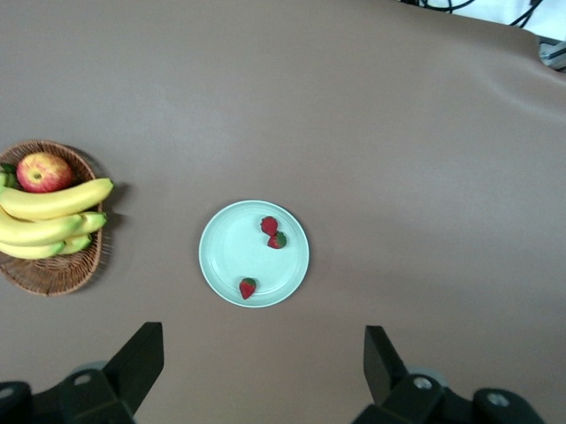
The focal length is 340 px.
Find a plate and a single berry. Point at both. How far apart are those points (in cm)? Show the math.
Plate: pixel (230, 252), depth: about 64.2 cm
Single berry: pixel (247, 289), depth: about 62.6 cm
Difference across the image: about 7.4 cm
Depth difference = 64.2 - 62.6 = 1.6 cm
Distance = sqrt(difference across the image^2 + depth difference^2) = sqrt(7.4^2 + 1.6^2) = 7.6 cm
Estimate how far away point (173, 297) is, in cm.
65.8
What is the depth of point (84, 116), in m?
0.615
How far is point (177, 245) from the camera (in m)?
0.645
